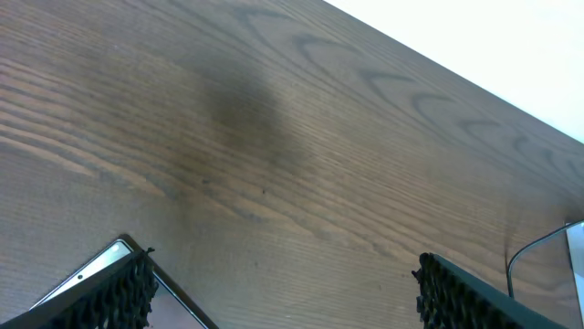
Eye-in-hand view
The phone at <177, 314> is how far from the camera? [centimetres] 25.8
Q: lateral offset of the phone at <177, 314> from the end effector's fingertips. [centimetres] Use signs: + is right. -10.2
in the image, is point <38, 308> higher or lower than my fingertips lower
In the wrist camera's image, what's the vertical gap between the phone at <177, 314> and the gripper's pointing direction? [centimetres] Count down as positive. 15.9
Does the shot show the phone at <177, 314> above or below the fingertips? below
